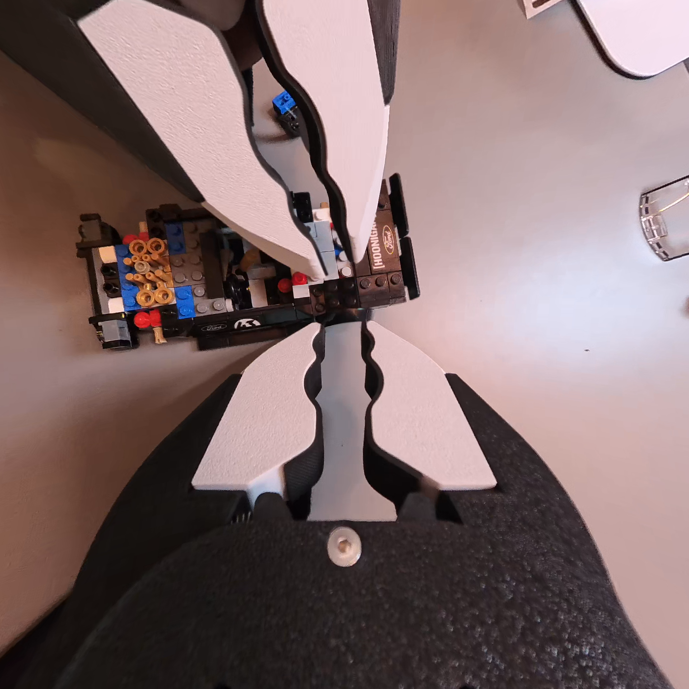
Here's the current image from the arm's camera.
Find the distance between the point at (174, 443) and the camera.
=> 7.2 cm
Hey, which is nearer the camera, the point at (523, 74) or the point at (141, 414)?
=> The point at (141, 414)
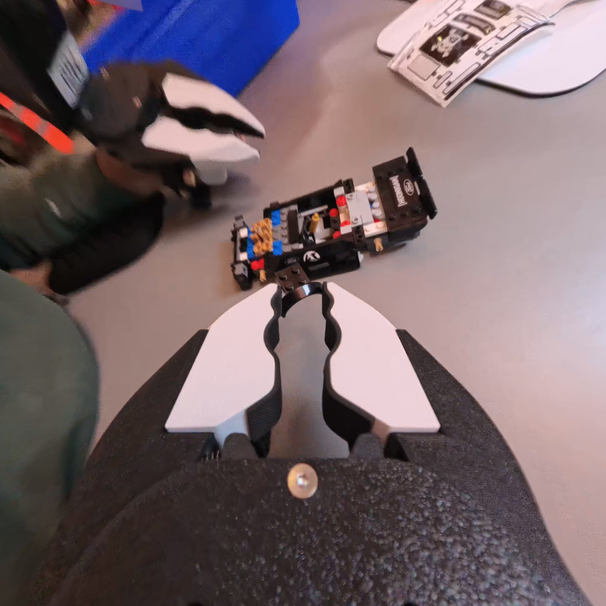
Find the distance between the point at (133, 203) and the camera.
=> 31.0 cm
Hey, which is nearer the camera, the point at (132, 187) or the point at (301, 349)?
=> The point at (301, 349)
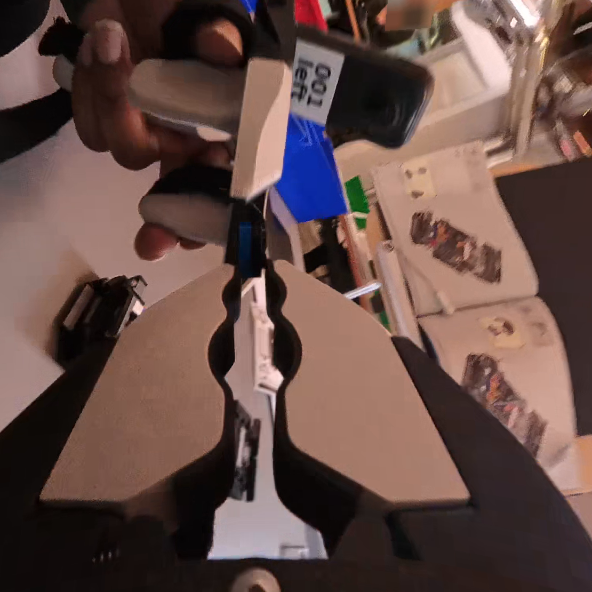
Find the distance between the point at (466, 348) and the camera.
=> 42.3 cm
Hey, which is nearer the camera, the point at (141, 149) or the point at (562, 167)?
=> The point at (141, 149)
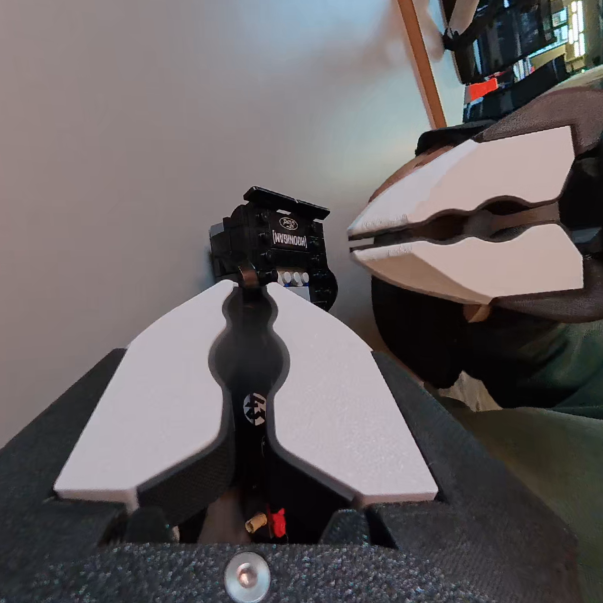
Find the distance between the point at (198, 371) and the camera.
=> 8.4 cm
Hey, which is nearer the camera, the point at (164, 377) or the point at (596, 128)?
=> The point at (164, 377)
